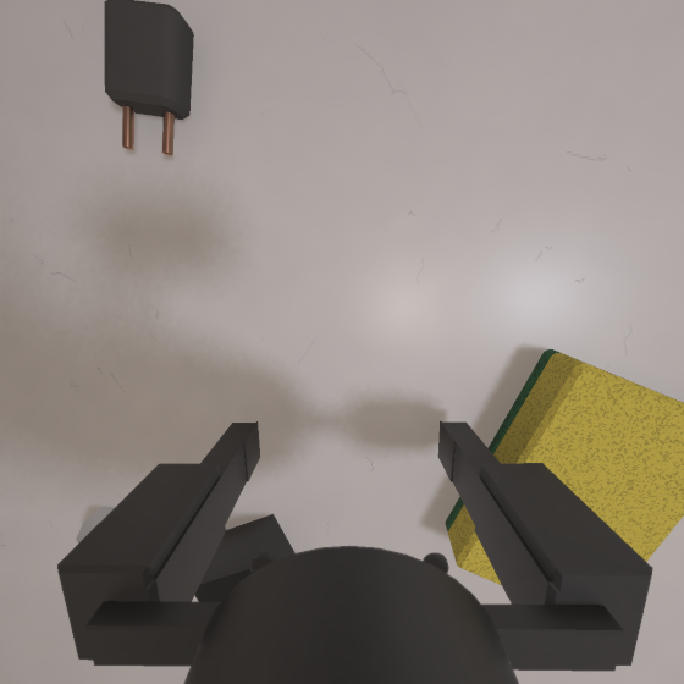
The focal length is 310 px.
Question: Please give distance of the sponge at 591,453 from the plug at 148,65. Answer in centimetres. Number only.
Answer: 24.1

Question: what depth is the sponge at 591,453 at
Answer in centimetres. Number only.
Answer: 12.9

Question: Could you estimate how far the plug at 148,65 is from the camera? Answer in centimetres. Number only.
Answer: 12.6

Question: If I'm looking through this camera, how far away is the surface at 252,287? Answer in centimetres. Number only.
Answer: 15.8

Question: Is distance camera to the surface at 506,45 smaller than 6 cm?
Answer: No

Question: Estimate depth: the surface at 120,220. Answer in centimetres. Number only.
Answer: 15.8

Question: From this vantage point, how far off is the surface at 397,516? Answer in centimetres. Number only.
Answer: 17.6

